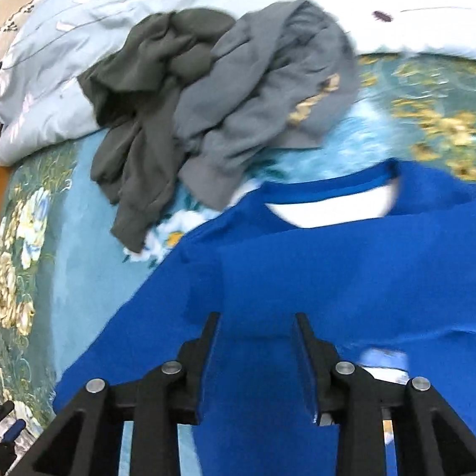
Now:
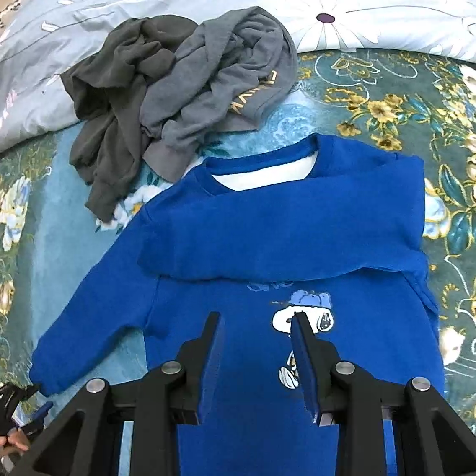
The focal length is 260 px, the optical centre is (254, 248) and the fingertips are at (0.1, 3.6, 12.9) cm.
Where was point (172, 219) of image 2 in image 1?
[222, 259]
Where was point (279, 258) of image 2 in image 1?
[352, 313]
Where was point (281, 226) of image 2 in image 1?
[356, 274]
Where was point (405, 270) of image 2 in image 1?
out of view
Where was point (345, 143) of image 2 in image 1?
[426, 171]
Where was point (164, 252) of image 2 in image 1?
[212, 299]
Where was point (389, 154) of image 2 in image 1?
[468, 186]
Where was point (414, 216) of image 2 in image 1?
out of view
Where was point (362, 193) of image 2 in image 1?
[445, 236]
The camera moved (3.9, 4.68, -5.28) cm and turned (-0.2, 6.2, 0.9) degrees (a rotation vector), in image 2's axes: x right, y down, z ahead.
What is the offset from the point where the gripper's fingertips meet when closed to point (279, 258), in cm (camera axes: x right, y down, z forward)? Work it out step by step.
In image 1: (352, 313)
Lens distortion: too large to triangulate
Depth by eye ≈ 26.5 cm
Right of the camera = (x - centre x) × depth / focal length = (279 - 254) × 26.5 / 260 = 2.5 cm
Down from the camera = (y - centre y) × depth / focal length = (258 - 248) × 26.5 / 260 = 1.0 cm
Offset = (right, down, depth) - fingertips = (2.5, 1.0, 26.5) - (0.1, 3.6, 12.9) = (2.4, -2.6, 13.6) cm
Between the fingers? no
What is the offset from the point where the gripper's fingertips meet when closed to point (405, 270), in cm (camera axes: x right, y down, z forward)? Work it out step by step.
In image 1: out of view, so can't triangulate
Depth by eye ≈ 23.1 cm
Right of the camera ≈ 15.4 cm
Down from the camera ≈ 2.2 cm
Offset = (right, down, depth) - fingertips = (15.4, 2.2, 23.1) - (0.1, 3.6, 12.9) = (15.3, -1.4, 10.2) cm
Between the fingers? no
